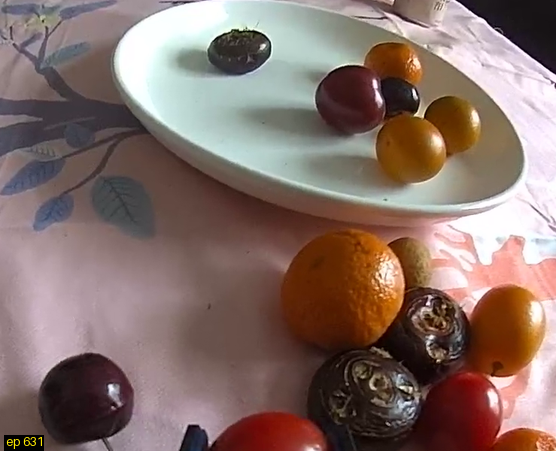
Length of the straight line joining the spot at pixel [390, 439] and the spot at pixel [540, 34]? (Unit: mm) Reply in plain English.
The spot at pixel [390, 439] and the spot at pixel [540, 34] sit about 1873 mm from each other.
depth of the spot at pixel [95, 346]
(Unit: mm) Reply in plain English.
The distance between the lens and the spot at pixel [95, 346] is 152 mm.
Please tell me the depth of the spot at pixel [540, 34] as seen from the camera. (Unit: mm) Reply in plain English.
Along the camera's viewing axis, the spot at pixel [540, 34] is 1487 mm out.
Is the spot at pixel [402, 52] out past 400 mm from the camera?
No.
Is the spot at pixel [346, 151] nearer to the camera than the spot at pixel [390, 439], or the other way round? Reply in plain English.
Comparing the spot at pixel [390, 439] and the spot at pixel [346, 151], the smaller distance from the camera belongs to the spot at pixel [390, 439].
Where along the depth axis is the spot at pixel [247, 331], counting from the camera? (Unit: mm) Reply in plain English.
The spot at pixel [247, 331] is at a depth of 170 mm.
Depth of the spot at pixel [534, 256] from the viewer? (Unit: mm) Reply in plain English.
The distance between the lens and the spot at pixel [534, 256] is 242 mm.
